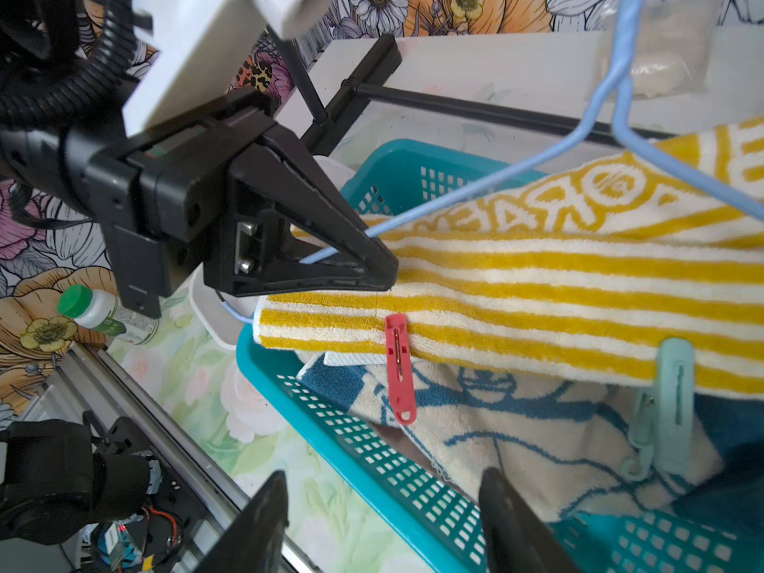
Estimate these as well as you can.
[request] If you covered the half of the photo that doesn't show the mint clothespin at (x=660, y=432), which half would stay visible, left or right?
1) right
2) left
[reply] 1) right
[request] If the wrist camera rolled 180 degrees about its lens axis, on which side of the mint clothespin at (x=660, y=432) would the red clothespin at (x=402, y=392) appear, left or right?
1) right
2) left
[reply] 1) right
